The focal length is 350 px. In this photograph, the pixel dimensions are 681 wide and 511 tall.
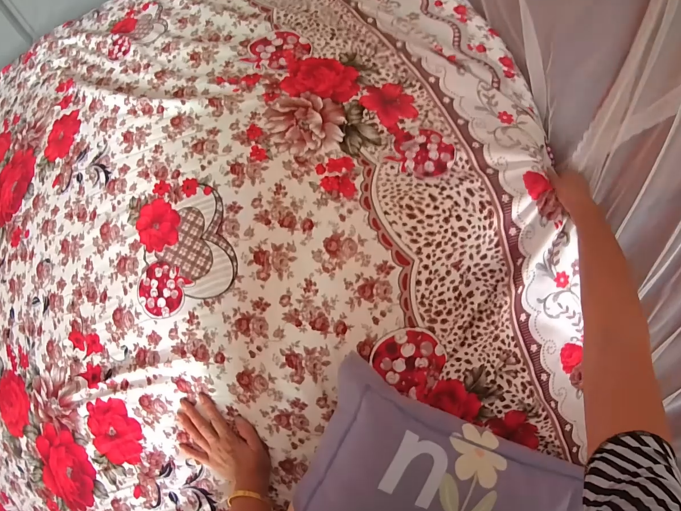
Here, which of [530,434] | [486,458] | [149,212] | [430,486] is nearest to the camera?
[430,486]

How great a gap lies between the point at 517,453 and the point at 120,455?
1.899 feet

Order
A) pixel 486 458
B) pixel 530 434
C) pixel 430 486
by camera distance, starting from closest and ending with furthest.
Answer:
1. pixel 430 486
2. pixel 486 458
3. pixel 530 434

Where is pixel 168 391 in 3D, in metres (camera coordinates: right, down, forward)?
(-0.252, 0.192, 0.434)

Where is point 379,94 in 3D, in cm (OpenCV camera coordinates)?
(6.0, -25.9, 51.6)

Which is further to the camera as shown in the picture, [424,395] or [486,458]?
[424,395]

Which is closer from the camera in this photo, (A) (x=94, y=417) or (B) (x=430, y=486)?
(B) (x=430, y=486)

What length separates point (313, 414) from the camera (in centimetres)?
43.3

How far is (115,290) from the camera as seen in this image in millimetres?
454

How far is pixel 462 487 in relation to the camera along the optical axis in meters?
0.309

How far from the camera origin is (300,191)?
48.7 cm

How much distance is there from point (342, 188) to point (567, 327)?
386 mm

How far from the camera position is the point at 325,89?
20.62 inches

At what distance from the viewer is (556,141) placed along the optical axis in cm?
45.4

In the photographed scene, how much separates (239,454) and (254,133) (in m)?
0.476

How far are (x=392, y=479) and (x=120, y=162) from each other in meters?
0.615

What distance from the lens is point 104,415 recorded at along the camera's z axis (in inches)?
16.04

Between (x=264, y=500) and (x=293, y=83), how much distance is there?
2.021ft

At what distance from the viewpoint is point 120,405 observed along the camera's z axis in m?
0.414

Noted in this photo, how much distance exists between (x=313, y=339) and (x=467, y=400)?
0.229m

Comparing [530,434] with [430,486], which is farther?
[530,434]

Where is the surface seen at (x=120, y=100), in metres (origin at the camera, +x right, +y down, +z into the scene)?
(-0.408, -0.292, 0.506)

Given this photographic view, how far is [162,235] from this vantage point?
472mm
